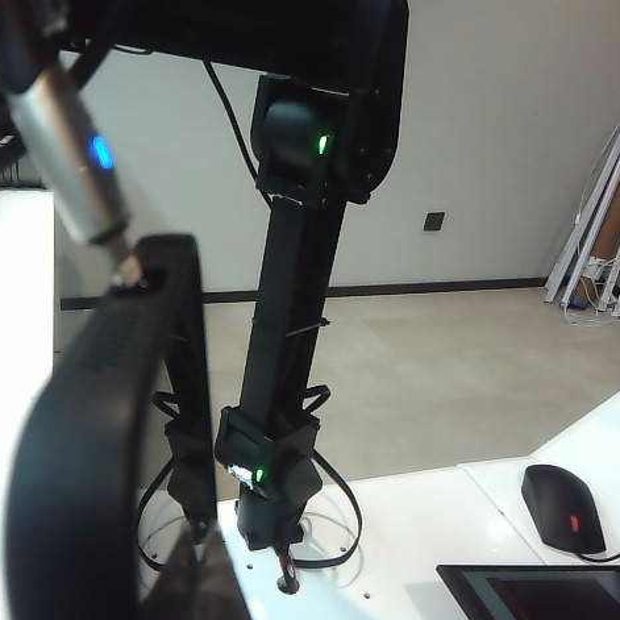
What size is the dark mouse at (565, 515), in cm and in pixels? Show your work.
Physical span ≈ 9.9 cm
Edge pixels: (544, 464), (581, 553)
Span in pixels = √((581 - 544)² + (553 - 464)²) = 96 px
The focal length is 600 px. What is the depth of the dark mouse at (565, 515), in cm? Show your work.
Depth = focal length · physical span / span in pixels = 600 · 9.9 / 96 = 61.9 cm
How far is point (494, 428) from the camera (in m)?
1.95
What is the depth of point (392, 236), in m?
2.60
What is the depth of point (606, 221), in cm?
269.8
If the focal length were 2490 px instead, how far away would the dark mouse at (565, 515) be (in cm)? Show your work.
Depth = focal length · physical span / span in pixels = 2490 · 9.9 / 96 = 256.8 cm
